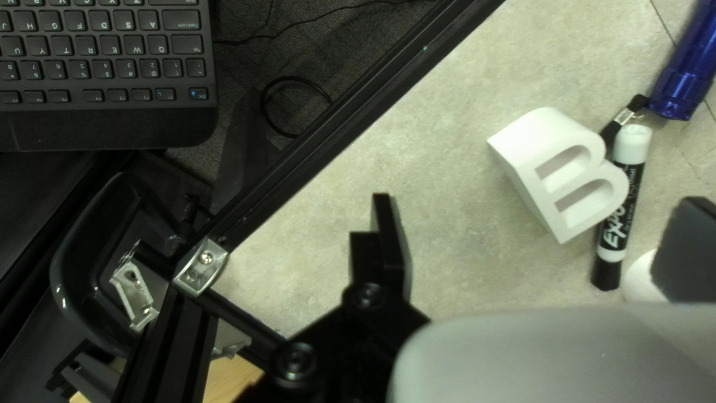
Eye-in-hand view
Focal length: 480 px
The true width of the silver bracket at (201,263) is one inch.
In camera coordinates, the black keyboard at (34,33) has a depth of sixteen inches.
